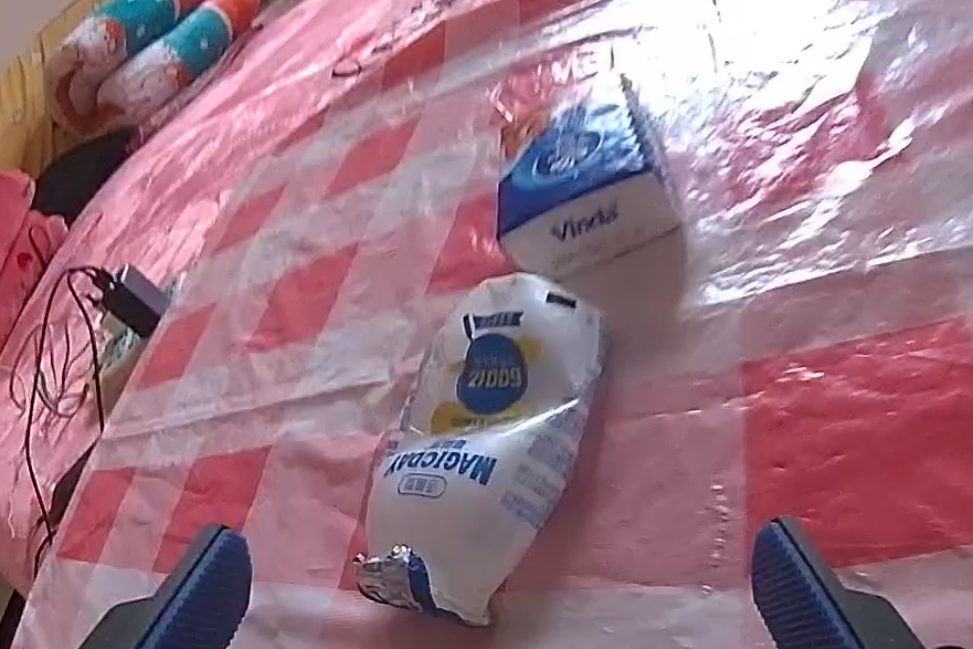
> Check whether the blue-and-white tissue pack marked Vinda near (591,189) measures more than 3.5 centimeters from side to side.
yes
